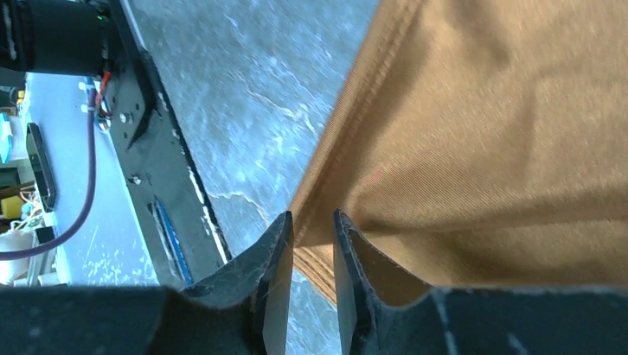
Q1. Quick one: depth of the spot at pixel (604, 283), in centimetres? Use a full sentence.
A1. The scene depth at the spot at pixel (604, 283) is 10.2 cm.

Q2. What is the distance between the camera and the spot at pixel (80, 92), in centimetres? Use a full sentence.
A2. The spot at pixel (80, 92) lies at roughly 44.2 cm from the camera.

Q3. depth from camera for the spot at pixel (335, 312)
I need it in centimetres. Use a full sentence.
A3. The spot at pixel (335, 312) sits 18.1 cm from the camera.

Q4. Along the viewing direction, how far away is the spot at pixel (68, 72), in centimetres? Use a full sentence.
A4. The camera sees the spot at pixel (68, 72) at a depth of 32.2 cm.

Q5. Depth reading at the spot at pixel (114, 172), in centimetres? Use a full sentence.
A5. The depth of the spot at pixel (114, 172) is 38.7 cm.

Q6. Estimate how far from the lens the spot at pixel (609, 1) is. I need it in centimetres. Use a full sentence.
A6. In this image, the depth of the spot at pixel (609, 1) is roughly 9.2 cm.

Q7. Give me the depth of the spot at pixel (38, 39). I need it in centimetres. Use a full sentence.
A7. The z-distance from the camera to the spot at pixel (38, 39) is 29.0 cm.

